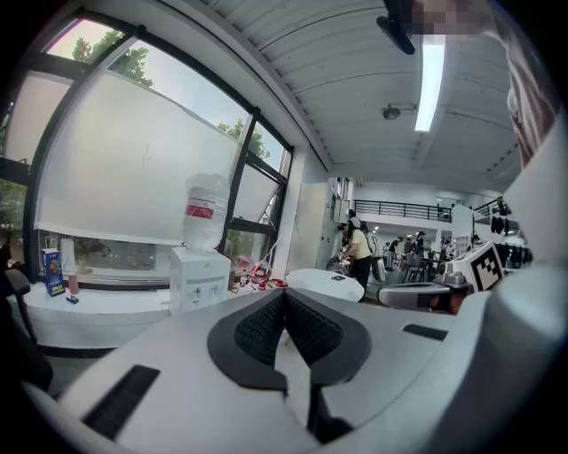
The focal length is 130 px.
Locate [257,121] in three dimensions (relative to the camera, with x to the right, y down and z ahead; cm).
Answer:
(-37.2, -147.2, 157.0)

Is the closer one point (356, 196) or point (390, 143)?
point (390, 143)

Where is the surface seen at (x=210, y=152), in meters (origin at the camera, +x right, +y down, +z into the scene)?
(-0.734, -0.731, 1.139)

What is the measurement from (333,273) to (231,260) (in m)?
1.29

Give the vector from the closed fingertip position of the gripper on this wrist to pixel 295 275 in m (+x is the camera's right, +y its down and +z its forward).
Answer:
(0.090, 0.406, 1.090)

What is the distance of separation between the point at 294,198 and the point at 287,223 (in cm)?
41.6

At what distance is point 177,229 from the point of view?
999 mm

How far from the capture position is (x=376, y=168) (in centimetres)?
268.1

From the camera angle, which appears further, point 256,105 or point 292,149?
point 292,149

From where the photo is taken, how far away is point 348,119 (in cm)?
163.7

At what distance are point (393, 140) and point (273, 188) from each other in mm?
2308

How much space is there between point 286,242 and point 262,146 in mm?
1480

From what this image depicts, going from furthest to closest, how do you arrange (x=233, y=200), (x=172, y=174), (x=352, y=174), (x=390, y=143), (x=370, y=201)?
(x=370, y=201)
(x=352, y=174)
(x=390, y=143)
(x=233, y=200)
(x=172, y=174)

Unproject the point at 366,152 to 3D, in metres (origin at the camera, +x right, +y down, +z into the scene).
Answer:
(1.703, -1.534, 2.342)

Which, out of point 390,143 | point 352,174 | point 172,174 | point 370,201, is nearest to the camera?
point 172,174

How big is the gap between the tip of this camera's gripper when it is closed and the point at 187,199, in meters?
0.81

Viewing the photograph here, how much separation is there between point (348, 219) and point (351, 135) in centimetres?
153.2

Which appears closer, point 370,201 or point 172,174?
point 172,174

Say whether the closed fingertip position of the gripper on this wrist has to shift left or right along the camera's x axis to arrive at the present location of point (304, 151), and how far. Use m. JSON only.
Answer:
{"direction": "right", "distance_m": 0.342}

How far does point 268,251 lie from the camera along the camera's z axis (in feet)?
7.00

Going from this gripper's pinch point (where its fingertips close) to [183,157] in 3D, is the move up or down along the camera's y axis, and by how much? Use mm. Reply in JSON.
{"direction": "up", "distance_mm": 659}

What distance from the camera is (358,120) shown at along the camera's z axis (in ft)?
5.23

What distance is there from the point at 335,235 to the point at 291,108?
7.180 ft

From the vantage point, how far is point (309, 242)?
181.8 centimetres

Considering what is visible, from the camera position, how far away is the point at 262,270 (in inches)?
66.54

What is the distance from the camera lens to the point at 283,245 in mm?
2035

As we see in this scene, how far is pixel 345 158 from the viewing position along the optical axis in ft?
9.00
